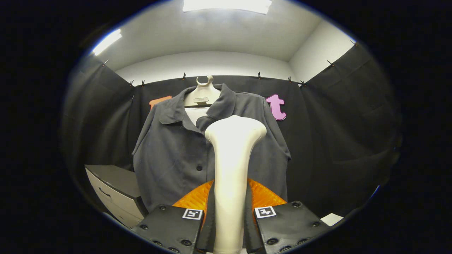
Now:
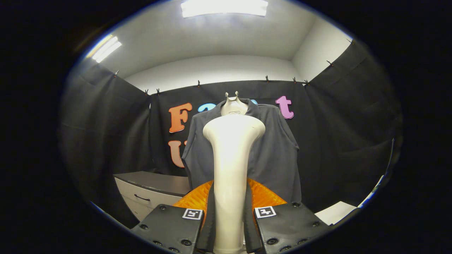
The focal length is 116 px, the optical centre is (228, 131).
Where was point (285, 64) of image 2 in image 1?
[281, 64]
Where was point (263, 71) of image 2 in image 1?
[257, 68]
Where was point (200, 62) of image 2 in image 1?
[193, 56]
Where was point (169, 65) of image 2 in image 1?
[162, 58]
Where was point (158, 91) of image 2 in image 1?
[143, 82]
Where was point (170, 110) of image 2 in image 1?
[151, 102]
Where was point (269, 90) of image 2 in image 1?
[260, 87]
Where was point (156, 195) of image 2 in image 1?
[112, 191]
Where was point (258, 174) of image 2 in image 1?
hidden
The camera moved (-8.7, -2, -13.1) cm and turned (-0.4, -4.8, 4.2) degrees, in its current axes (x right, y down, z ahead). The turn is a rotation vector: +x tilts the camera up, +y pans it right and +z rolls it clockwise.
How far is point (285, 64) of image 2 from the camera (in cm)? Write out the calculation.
Match in image 1: (281, 64)
Lens distortion: too large to triangulate
Depth by eye ≈ 179.3 cm
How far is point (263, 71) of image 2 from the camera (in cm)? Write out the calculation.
Match in image 1: (257, 68)
Lens distortion: too large to triangulate
Depth by eye ≈ 174.8 cm
